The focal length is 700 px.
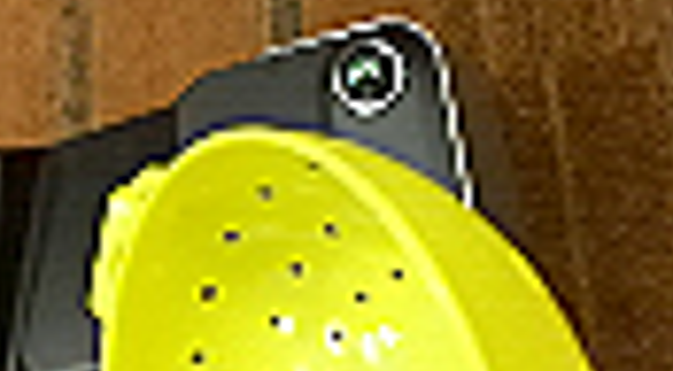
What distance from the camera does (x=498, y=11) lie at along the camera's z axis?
779 mm

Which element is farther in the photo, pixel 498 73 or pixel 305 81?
pixel 498 73

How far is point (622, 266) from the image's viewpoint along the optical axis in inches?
26.48

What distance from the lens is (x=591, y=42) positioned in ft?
2.393

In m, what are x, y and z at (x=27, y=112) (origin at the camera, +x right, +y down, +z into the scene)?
(-0.430, -0.103, 1.042)

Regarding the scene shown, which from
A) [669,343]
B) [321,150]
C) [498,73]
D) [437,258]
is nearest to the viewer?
[437,258]

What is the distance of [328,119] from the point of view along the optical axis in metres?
0.530

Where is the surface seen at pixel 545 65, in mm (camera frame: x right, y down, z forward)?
(228, -131, 745)

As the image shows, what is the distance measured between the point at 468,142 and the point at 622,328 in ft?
1.039

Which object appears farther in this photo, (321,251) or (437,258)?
(321,251)

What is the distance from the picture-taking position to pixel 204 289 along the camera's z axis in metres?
0.192

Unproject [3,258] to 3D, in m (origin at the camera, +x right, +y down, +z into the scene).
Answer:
(-0.272, 0.061, 0.611)

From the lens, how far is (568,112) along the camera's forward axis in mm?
725

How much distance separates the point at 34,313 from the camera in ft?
1.965

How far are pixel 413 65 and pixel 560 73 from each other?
0.300 metres

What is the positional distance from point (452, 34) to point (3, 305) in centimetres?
52.3

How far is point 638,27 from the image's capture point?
2.340 ft

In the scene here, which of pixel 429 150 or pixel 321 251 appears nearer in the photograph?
pixel 321 251

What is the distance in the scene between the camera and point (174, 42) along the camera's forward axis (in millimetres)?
962

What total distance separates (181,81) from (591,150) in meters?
0.533

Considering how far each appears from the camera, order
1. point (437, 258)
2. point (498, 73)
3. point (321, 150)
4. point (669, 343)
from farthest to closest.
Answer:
1. point (498, 73)
2. point (669, 343)
3. point (321, 150)
4. point (437, 258)

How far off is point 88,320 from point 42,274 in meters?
0.065

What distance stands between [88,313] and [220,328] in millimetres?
425
